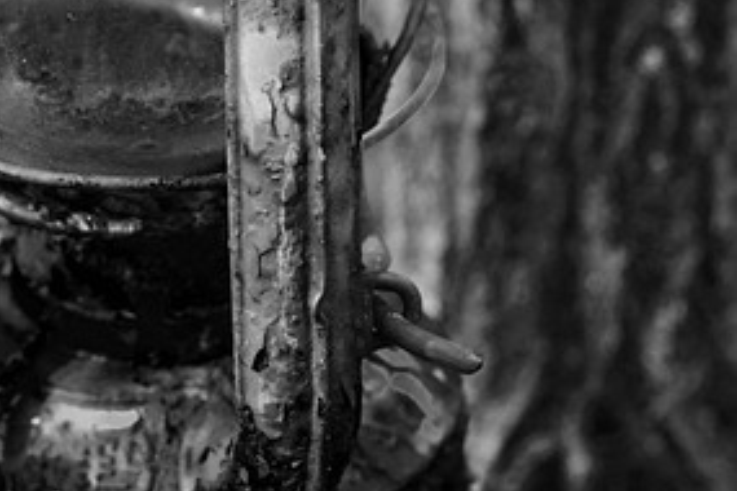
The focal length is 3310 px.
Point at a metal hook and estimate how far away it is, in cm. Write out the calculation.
Position in the image: (409, 324)
Opposite edges: (365, 282), (477, 370)
Span in the image = sqrt((477 - 365)^2 + (370 - 282)^2) = 142 px
Real span ≈ 2.4 cm
Distance = focal length * real span / span in the image = 3310 * 2.4 / 142 = 55.9 cm
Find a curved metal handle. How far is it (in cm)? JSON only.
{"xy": [285, 11], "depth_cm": 52.1}
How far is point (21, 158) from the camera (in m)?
0.580
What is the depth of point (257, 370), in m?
0.535
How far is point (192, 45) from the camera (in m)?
0.566
